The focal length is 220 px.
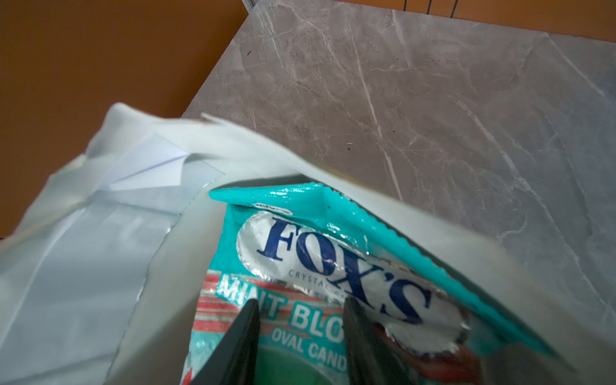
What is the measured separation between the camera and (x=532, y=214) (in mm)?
239

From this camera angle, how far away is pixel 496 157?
0.265 m

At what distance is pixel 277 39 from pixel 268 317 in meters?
0.482

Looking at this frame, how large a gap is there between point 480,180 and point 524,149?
0.060 metres

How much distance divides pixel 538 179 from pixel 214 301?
0.349 meters

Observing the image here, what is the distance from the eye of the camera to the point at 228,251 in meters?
0.107

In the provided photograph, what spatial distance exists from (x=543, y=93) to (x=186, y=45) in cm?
58.8

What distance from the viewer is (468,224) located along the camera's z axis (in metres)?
0.255

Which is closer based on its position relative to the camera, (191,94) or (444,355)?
(444,355)

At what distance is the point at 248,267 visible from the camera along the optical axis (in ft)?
0.336

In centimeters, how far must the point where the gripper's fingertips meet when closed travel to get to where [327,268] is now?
2.1

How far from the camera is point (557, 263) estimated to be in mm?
222

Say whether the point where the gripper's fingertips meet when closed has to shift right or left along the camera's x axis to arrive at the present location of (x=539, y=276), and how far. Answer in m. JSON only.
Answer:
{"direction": "right", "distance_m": 0.248}

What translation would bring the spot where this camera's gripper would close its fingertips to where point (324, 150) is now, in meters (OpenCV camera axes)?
(0.038, -0.103, 0.244)

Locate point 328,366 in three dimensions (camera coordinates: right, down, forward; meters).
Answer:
(0.011, 0.064, 0.082)

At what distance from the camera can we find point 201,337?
95mm

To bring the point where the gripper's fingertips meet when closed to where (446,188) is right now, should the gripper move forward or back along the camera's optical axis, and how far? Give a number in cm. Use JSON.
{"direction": "forward", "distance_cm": 17.8}

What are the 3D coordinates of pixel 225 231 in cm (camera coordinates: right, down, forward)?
(-3.8, 2.1, 11.1)

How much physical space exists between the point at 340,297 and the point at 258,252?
4.2 centimetres

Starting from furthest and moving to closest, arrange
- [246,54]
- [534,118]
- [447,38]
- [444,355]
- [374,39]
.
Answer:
[246,54], [374,39], [447,38], [534,118], [444,355]

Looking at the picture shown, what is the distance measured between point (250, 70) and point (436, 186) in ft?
1.280

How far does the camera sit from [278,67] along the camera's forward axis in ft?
1.368

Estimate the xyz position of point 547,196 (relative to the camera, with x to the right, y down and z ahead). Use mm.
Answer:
(274, 11, 240)

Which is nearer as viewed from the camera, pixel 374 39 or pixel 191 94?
pixel 374 39

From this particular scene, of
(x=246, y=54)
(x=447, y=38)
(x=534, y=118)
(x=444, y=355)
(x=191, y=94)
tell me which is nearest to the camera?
(x=444, y=355)

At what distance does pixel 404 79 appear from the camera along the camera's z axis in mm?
331
